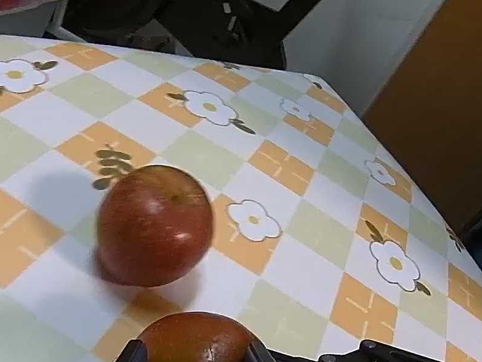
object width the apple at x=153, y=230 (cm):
6.0
